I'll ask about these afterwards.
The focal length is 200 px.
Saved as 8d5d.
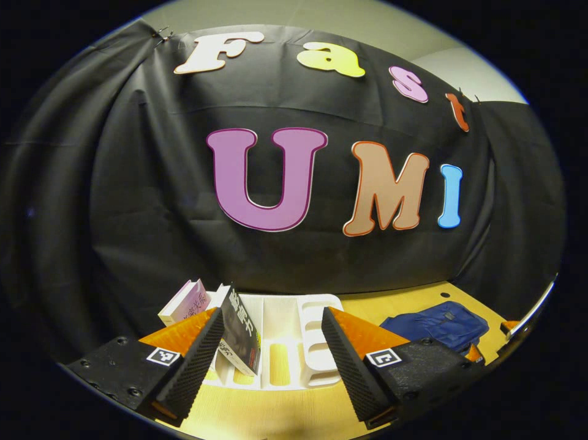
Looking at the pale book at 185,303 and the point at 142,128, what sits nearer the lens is the pale book at 185,303.
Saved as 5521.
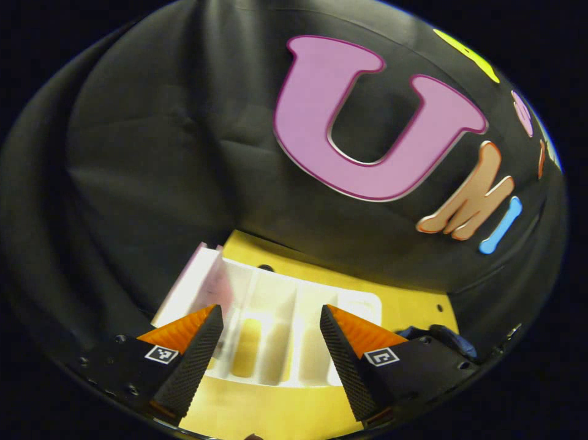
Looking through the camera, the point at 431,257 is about 0.488 m away.
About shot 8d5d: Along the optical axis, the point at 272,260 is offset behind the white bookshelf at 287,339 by 0.146 m.
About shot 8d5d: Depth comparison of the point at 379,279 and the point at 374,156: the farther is the point at 379,279.
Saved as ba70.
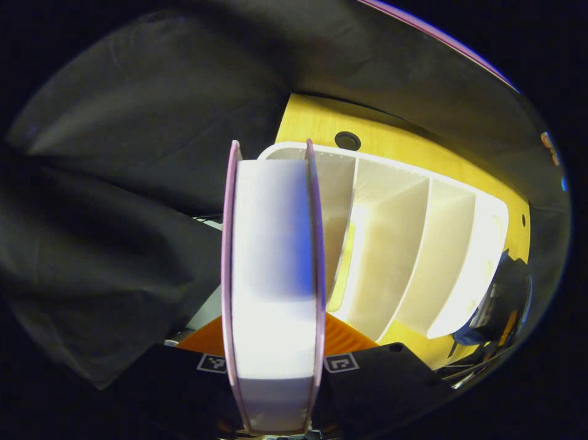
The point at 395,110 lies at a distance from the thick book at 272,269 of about 0.405 m.
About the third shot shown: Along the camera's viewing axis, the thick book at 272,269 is 0.079 m out.
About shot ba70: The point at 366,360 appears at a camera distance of 0.067 m.
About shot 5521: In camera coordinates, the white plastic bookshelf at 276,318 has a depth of 0.405 m.
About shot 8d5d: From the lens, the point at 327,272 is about 0.628 m away.
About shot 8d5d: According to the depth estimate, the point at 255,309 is 0.423 m from the camera.
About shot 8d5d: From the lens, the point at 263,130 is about 0.478 m away.
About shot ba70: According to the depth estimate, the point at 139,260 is 0.346 m from the camera.
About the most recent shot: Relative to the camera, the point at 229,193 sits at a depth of 0.082 m.
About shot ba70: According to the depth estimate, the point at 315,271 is 0.080 m from the camera.
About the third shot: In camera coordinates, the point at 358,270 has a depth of 0.327 m.
